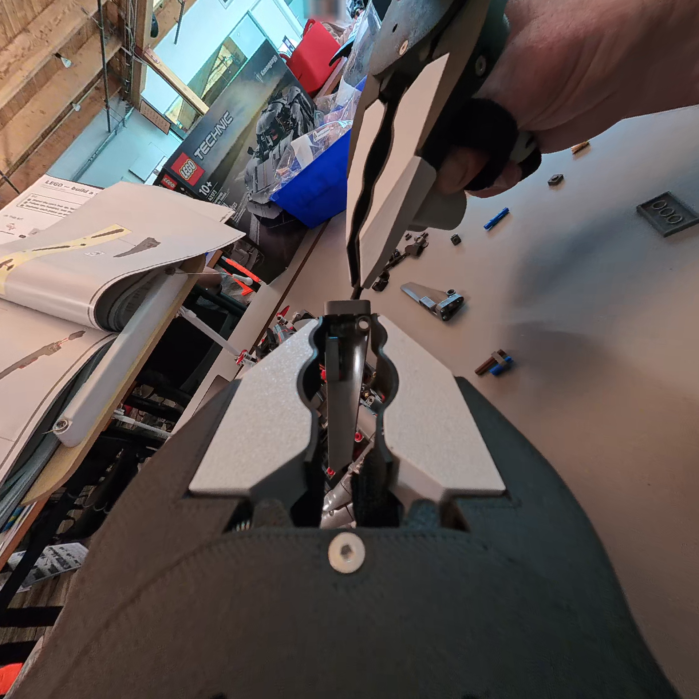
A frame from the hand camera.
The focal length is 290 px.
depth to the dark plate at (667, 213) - 177 mm
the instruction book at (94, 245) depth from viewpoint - 353 mm
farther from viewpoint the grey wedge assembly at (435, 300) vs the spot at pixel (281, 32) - The spot at pixel (281, 32)
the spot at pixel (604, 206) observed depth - 210 mm
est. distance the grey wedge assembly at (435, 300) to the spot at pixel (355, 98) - 457 mm
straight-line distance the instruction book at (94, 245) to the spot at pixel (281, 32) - 6915 mm
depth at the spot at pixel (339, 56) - 1876 mm
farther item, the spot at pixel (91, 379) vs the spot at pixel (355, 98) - The spot at pixel (355, 98)
